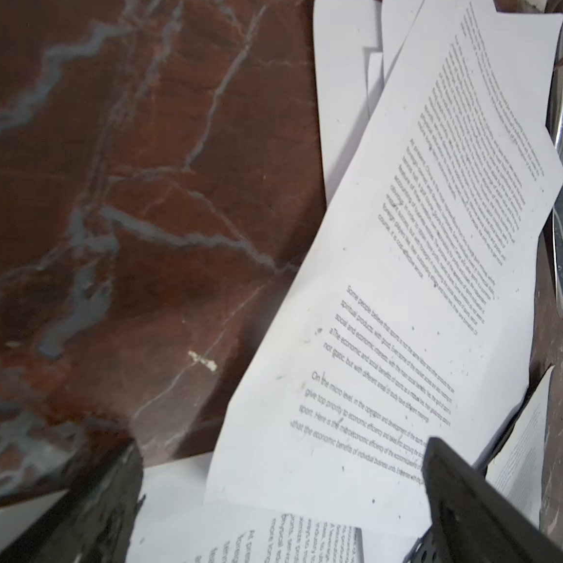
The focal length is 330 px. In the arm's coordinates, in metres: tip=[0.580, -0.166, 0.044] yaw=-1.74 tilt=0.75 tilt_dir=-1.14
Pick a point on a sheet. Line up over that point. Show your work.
Sheet: pixel (190, 531)
Going straight down, the gripper lands at: (234, 421)
Offset right in the picture ~ -0.016 m
Offset up in the picture ~ -0.030 m
Picture right, in the arm's axes = (cos(yaw), sin(yaw)) = (cos(-1.74), sin(-1.74)) = (-0.168, -0.986)
Picture up, in the arm's axes = (-sin(yaw), cos(yaw)) = (0.986, -0.168)
Move = offset right * picture right + offset up * picture up = -0.016 * (-0.168, -0.986) + (-0.030) * (0.986, -0.168) = (-0.027, 0.021) m
New position = tip + move = (0.580, -0.166) + (-0.027, 0.021) = (0.553, -0.145) m
Distance to move = sqrt((-0.027)**2 + 0.021**2) = 0.034 m
Lined up to begin with (within 0.02 m)? 0.034 >= 0.02, so no
